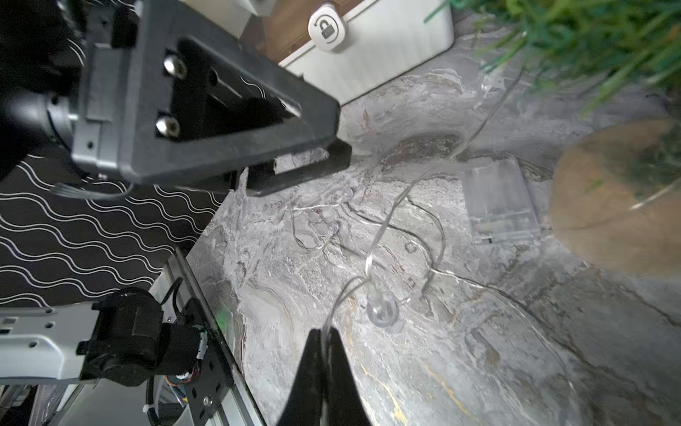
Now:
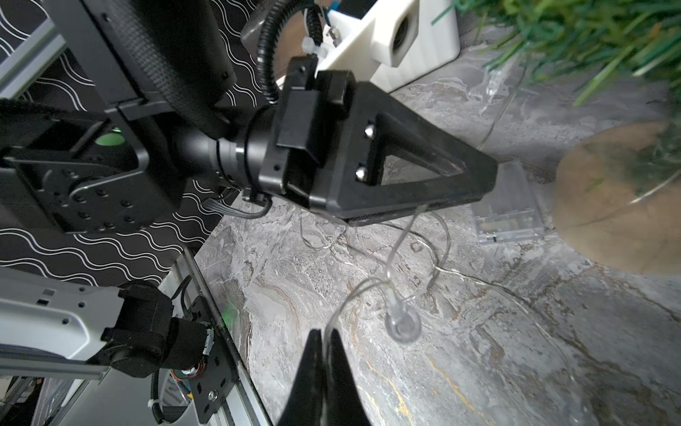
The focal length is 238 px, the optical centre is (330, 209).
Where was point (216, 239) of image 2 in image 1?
[208, 238]
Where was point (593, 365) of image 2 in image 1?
[588, 370]
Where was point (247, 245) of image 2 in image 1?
[239, 245]
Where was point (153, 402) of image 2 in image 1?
[148, 407]
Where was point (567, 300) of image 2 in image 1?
[563, 303]
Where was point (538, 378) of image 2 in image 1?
[534, 384]
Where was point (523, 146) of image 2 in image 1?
[519, 142]
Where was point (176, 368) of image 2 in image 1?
[170, 374]
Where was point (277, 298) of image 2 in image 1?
[271, 300]
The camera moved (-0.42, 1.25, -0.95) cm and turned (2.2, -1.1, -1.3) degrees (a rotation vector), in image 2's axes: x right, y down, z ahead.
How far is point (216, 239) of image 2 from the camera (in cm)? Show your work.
Match in image 1: (208, 238)
Lens distortion: small
With the camera's turn undone = (208, 238) rotated by (-2.2, 1.1, 1.3) degrees = (212, 244)
Disparity in y = 244 - 239 = 5 px, too small to triangulate
Estimated depth ~ 56.4 cm
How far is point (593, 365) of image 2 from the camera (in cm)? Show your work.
Match in image 1: (588, 370)
Lens distortion: small, but non-square pixels can throw off triangulation
Estimated depth ~ 16.7 cm
